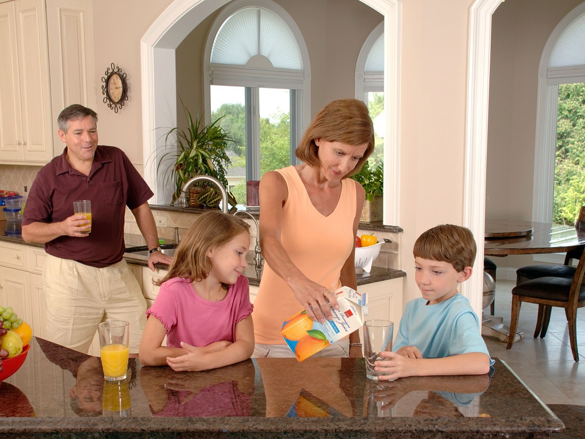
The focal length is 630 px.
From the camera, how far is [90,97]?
4.66 meters

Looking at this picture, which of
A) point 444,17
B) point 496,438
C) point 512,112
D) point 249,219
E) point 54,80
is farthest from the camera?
point 512,112

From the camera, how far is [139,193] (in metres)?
3.13

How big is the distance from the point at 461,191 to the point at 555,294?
1.87 meters

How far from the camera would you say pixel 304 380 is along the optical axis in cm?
146

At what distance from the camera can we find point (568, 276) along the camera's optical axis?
478cm

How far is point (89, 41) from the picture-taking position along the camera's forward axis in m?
4.63

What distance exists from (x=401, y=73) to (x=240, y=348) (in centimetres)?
175

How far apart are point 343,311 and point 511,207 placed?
19.3 ft

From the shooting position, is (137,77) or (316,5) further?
(316,5)

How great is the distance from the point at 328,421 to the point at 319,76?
20.8 feet

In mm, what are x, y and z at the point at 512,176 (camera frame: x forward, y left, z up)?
(6806, -2349, 459)

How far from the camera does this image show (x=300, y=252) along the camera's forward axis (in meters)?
1.92

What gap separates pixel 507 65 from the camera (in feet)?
22.0

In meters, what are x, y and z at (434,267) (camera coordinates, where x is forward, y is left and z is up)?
(1.68, -0.38, -0.13)

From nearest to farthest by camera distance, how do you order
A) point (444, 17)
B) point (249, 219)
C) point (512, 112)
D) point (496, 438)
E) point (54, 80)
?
point (496, 438), point (444, 17), point (249, 219), point (54, 80), point (512, 112)

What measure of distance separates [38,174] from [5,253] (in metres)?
1.67

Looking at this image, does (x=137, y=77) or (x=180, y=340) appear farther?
(x=137, y=77)

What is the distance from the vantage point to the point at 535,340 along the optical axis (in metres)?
4.78

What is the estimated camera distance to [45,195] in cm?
283

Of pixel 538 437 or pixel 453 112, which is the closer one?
pixel 538 437

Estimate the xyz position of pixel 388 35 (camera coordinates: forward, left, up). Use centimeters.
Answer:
(294, -44, 85)

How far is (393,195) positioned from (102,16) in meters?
2.64
